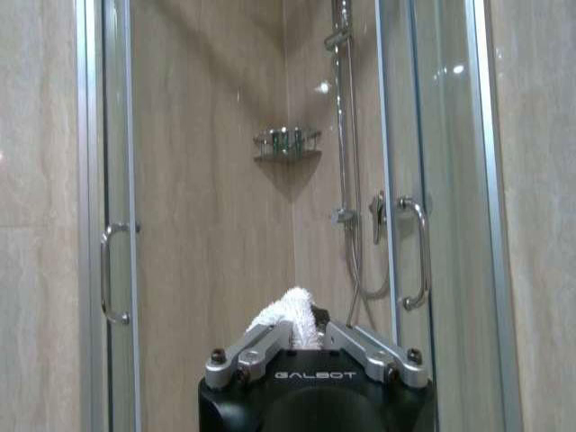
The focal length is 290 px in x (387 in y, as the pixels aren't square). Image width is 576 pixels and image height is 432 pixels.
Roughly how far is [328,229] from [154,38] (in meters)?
0.877

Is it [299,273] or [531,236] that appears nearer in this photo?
[531,236]

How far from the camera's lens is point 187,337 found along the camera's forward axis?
1.069 metres

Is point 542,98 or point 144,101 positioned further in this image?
point 144,101

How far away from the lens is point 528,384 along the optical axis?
0.719 m

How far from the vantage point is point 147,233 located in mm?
1010

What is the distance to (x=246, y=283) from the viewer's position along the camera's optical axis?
1.234 metres

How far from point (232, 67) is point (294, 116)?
0.335m

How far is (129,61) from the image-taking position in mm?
598

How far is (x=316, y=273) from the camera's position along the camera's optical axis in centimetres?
130.3

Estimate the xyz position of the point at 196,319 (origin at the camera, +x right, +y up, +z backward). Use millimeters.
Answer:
(-354, -278, -1093)

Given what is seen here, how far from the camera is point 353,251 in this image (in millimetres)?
1157

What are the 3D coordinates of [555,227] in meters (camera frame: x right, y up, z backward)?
(0.629, -0.012, -0.693)

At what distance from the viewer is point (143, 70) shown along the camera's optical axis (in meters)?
1.049

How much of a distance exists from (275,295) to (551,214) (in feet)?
3.165

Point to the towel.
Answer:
(290, 316)

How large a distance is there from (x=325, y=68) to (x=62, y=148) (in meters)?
0.994

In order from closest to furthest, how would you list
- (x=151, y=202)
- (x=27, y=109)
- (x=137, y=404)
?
(x=137, y=404), (x=27, y=109), (x=151, y=202)
